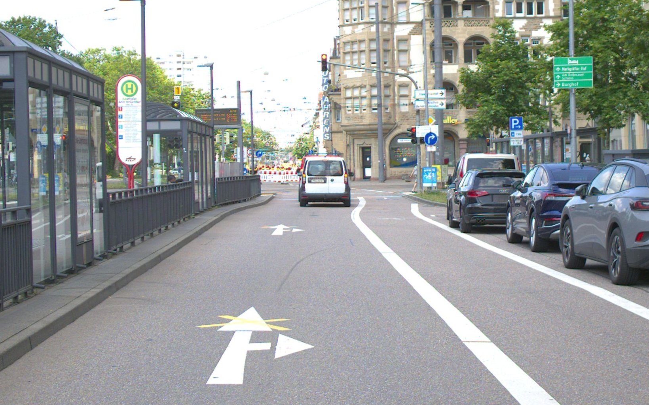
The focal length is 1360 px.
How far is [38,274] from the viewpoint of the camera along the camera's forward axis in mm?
13988

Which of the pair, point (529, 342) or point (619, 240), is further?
point (619, 240)

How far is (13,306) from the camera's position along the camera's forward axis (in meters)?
12.6

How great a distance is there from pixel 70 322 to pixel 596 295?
252 inches

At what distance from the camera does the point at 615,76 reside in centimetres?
3920

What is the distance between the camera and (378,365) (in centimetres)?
1029

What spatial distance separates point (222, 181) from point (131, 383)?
3209 centimetres

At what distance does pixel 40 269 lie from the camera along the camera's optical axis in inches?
548

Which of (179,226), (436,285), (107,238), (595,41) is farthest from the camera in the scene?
(595,41)

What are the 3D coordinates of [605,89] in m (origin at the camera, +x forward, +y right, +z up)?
(38.75, 8.03, 3.20)

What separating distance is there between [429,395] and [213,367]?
1978mm

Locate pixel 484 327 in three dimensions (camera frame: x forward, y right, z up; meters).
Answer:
(12.65, 1.49, -1.16)

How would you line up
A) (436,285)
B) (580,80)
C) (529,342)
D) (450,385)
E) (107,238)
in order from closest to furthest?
(450,385) < (529,342) < (436,285) < (107,238) < (580,80)

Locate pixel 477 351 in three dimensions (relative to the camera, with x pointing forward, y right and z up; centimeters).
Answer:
(1100, 124, -120)

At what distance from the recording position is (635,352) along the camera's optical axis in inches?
434

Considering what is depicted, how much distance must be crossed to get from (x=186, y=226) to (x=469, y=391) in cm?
2052

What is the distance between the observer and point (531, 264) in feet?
67.4

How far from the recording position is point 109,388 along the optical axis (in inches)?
366

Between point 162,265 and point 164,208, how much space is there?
19.2 ft

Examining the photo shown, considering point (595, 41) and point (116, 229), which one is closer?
point (116, 229)

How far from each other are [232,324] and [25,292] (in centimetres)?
208

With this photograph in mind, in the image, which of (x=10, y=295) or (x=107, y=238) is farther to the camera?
(x=107, y=238)

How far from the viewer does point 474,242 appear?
2652 cm
